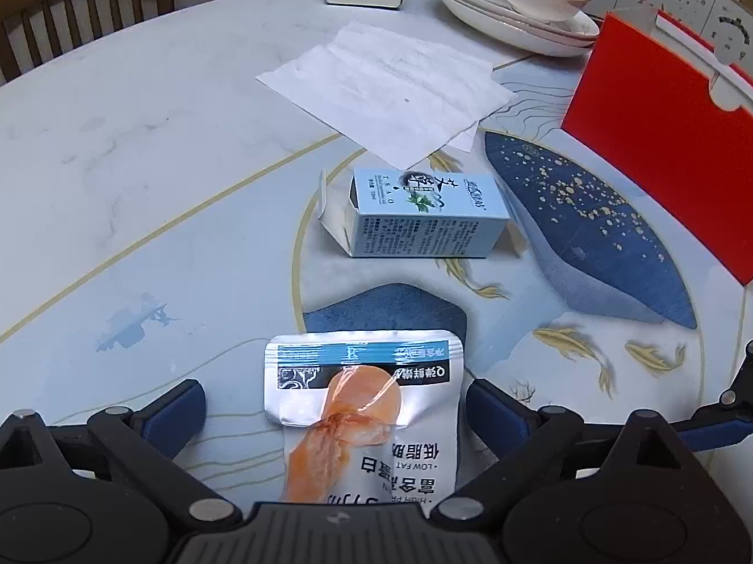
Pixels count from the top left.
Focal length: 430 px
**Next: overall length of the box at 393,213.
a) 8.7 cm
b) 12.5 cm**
a) 8.7 cm

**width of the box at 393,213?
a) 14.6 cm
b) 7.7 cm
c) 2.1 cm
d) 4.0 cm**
d) 4.0 cm

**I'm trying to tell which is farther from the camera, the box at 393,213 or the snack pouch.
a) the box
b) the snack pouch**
a) the box

